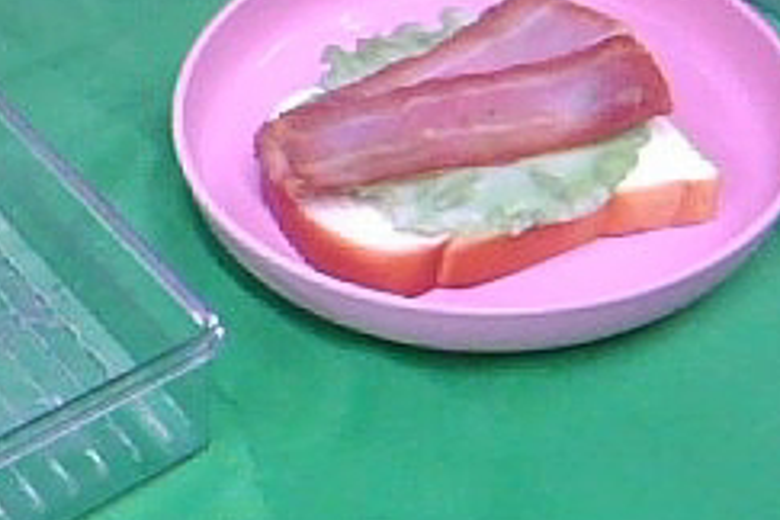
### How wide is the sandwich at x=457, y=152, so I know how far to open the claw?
13.7 centimeters.

